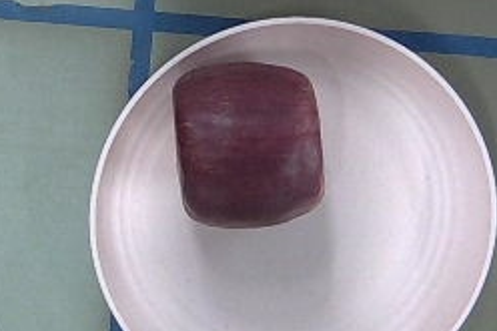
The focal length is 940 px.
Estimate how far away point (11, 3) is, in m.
0.45
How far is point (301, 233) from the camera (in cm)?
47.0
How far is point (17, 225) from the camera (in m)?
0.47
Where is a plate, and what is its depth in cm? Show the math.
Position in the image: (311, 313)
Endpoints: (91, 216), (495, 216)
Apparent size = 495 − 91 = 404 px
Real size ≈ 19.3 cm
Depth = focal length × real size / apparent size = 940 × 19.3 / 404 = 44.9 cm
